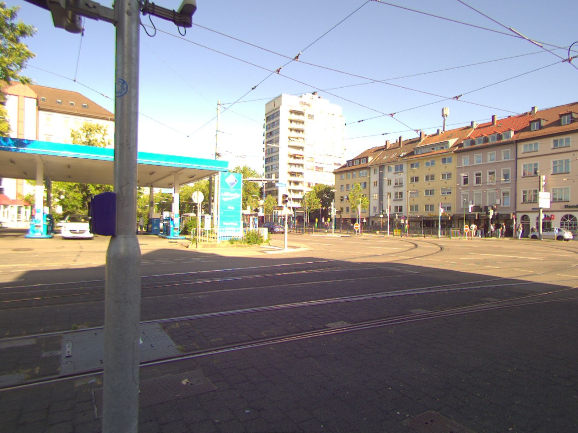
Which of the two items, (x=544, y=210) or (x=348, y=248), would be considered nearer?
(x=348, y=248)

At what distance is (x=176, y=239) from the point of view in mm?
21536

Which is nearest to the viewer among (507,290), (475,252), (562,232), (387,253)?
(507,290)

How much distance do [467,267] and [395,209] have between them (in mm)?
66760

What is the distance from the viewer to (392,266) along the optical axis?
10857 millimetres

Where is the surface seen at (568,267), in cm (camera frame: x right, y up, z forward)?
(877, -154, 1145)

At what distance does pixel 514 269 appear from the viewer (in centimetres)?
1067

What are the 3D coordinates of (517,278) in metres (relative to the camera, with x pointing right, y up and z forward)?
(5.62, -1.48, 8.95)

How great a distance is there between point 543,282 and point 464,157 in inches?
2408

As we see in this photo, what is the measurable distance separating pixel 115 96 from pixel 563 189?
6275cm

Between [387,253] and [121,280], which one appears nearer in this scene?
[121,280]

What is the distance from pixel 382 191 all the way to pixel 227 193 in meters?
63.7

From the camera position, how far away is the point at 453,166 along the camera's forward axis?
64.6m

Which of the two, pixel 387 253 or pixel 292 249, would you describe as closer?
pixel 387 253

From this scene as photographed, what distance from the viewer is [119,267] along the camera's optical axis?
10.2 meters

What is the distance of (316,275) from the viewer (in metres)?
8.77

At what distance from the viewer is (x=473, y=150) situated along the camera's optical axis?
61.5 m

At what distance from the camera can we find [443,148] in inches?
2579

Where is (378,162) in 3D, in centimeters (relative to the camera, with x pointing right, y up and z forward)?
(1958, 1150, 7905)

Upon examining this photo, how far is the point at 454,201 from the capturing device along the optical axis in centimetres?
6424

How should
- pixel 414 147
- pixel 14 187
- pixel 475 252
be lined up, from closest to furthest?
1. pixel 475 252
2. pixel 14 187
3. pixel 414 147

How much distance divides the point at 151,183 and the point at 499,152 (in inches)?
2092

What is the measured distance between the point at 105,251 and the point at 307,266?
919 centimetres
